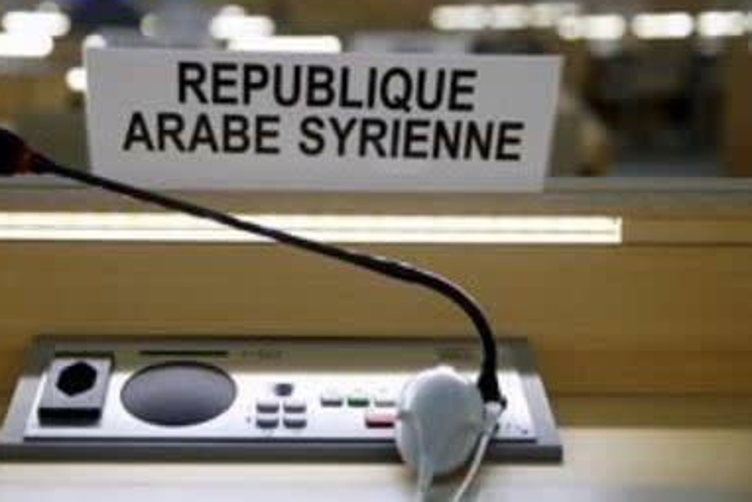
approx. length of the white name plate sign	11.6 in
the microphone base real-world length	13.1 in
